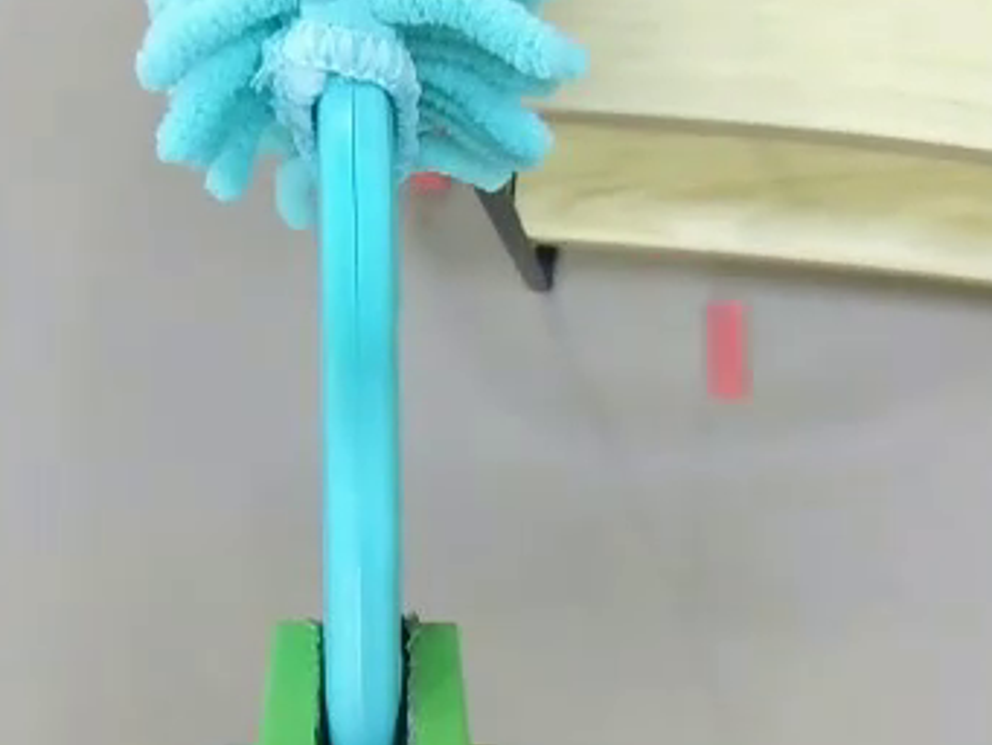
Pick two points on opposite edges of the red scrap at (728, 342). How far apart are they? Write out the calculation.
True span ≈ 5.4 cm
Edges: (728, 301), (728, 400)
Apparent span = 400 − 301 = 99 px
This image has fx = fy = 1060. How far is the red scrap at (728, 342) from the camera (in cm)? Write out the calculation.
Distance = focal length × true span / apparent span = 1060 × 5.4 / 99 = 57.8 cm
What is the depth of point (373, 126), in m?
0.123
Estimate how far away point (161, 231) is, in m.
0.634
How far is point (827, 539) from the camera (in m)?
0.532
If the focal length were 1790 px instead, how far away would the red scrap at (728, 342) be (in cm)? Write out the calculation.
Distance = focal length × true span / apparent span = 1790 × 5.4 / 99 = 97.6 cm
